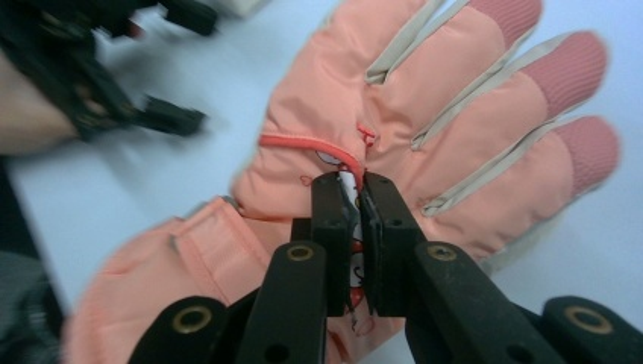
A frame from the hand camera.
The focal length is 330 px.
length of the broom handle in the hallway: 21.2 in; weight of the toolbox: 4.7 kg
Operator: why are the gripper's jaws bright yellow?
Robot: they aren't, they're black
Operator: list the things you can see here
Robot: a pink padded glove, black gripper jaws, a blurry black device and a pale tabletop.
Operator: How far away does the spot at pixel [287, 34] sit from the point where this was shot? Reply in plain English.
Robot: Maybe 0.257 m.
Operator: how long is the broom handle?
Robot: 21.2 in
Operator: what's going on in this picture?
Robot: a black gripper is closed over a padded salmon-pink glove lying on a pale surface, with another blurry black device off to the upper left.
